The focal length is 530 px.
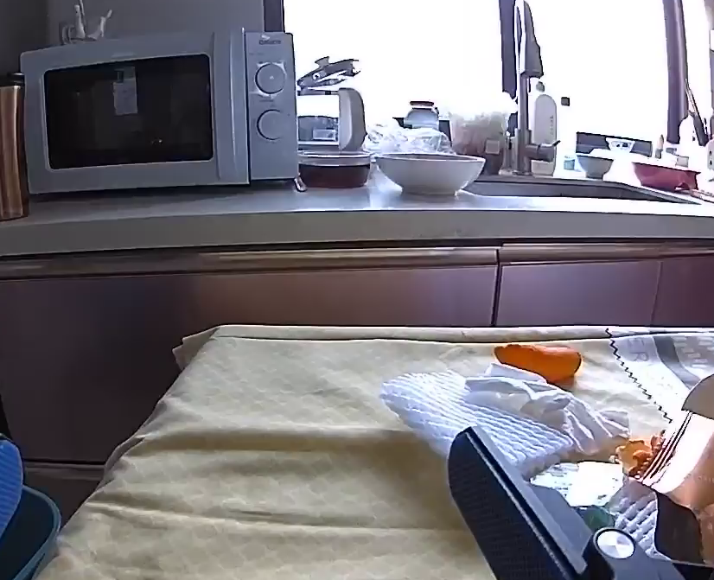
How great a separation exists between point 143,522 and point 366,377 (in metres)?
0.210

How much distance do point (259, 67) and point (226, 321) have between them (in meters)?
0.399

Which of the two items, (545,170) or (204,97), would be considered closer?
(204,97)

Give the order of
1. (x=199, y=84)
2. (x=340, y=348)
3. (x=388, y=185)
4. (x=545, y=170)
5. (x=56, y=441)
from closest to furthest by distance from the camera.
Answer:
(x=340, y=348) → (x=56, y=441) → (x=199, y=84) → (x=388, y=185) → (x=545, y=170)

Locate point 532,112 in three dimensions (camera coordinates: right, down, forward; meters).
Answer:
(0.441, -0.417, 1.198)

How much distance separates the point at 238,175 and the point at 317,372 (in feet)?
1.499

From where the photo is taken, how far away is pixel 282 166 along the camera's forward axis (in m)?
0.824

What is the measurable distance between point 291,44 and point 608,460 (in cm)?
72.4

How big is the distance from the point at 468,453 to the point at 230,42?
0.744 metres

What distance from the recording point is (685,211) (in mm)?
825

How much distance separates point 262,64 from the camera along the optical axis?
2.503ft

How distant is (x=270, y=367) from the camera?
1.348ft

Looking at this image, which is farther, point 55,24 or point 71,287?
point 55,24

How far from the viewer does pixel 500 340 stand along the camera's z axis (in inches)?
18.56

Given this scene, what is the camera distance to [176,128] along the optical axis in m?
0.742

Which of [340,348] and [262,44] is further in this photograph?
[262,44]

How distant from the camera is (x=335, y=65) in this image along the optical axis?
1.053 meters

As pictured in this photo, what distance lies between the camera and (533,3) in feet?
4.383

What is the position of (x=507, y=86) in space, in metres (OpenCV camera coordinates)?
(0.433, -0.542, 1.344)

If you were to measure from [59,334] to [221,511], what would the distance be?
1.593ft

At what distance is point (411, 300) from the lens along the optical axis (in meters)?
0.708

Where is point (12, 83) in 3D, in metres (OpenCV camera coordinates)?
(-0.437, -0.278, 0.552)

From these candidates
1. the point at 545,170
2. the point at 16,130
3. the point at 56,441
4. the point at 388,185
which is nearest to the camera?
the point at 16,130
